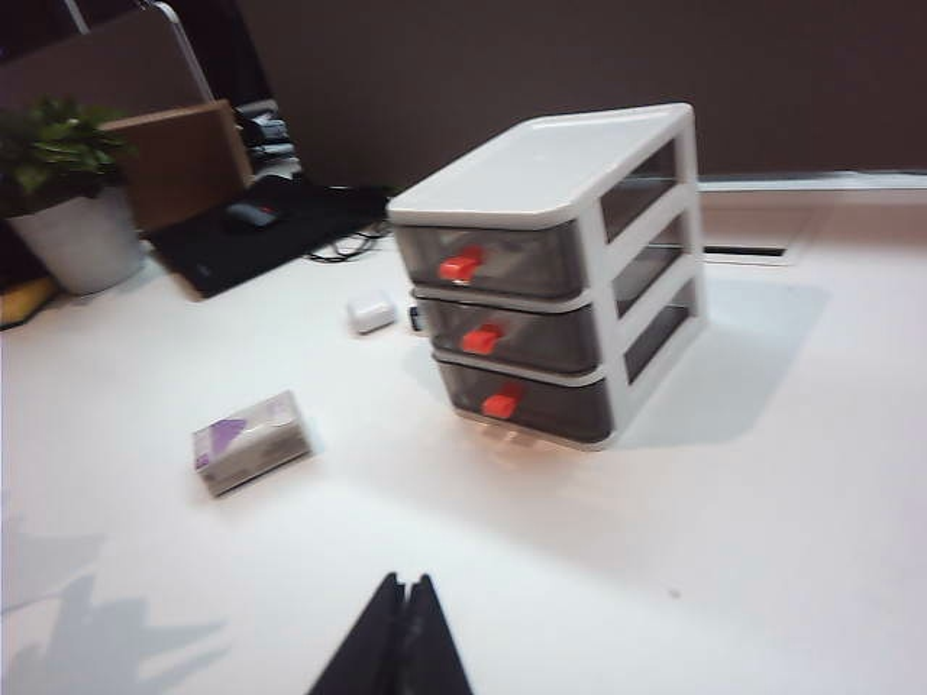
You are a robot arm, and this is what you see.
the drawer at (574, 413) lateral side relative to the gripper	Right
the drawer at (574, 413) forward offset from the fingertips along the gripper's pointing direction	10in
